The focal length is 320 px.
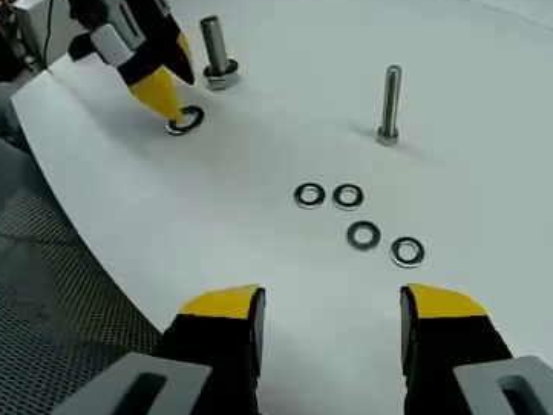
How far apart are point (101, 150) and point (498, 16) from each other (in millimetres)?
549

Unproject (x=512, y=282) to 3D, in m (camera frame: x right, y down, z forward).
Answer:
(0.130, 0.050, 0.146)

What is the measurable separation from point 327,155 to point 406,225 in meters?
0.077

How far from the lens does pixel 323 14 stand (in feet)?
1.227

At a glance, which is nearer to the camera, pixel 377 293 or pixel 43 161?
pixel 377 293

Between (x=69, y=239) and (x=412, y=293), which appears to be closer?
(x=412, y=293)

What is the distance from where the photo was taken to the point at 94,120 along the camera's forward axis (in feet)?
0.998

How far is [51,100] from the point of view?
14.24 inches

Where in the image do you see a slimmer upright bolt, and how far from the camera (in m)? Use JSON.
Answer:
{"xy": [389, 106], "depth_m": 0.197}

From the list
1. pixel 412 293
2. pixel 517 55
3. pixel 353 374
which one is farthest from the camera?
pixel 517 55

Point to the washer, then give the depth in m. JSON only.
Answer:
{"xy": [186, 121], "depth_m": 0.272}

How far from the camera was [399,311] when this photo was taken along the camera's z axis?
0.504 ft

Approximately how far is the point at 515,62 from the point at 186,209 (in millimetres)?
367

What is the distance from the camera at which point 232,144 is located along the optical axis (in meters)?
0.246

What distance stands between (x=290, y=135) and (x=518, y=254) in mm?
183

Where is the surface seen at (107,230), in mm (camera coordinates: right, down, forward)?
(-124, 22, 215)

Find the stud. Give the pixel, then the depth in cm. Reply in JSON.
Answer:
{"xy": [216, 51], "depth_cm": 26.8}

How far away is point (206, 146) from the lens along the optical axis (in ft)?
0.820

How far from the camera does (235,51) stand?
0.340 meters

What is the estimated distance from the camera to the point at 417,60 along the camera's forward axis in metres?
0.281
